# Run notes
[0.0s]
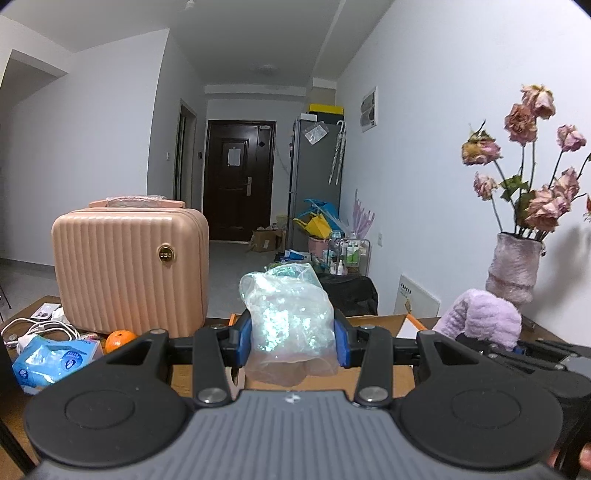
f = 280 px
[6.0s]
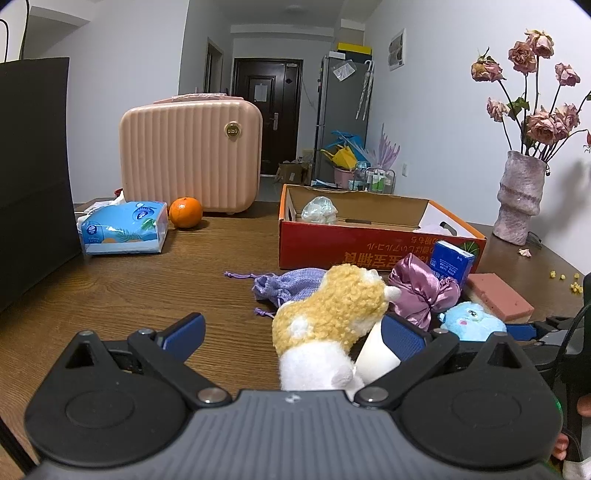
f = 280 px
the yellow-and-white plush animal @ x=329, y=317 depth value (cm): 19.5
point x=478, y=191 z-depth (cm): 102.4
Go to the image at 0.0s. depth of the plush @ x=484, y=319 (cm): 17.7
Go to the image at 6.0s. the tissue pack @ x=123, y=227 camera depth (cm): 36.0
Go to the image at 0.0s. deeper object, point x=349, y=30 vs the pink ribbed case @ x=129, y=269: point x=349, y=30
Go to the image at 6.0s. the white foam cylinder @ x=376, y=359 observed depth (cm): 18.1
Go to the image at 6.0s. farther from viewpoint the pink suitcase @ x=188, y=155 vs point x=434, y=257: pink suitcase @ x=188, y=155
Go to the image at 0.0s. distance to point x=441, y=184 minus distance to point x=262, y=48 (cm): -153.9
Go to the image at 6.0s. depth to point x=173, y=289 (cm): 31.5
